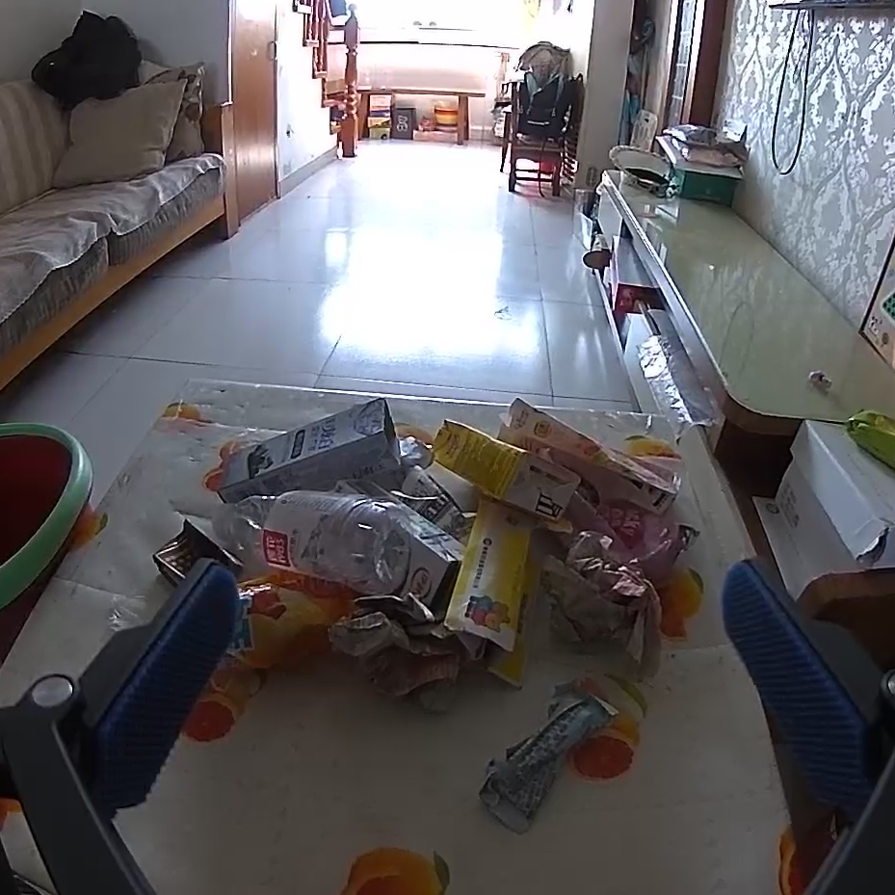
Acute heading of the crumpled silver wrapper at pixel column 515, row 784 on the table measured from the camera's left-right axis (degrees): 51 deg
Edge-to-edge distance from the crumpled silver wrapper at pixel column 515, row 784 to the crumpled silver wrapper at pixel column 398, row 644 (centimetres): 5 cm
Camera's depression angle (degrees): 38 deg
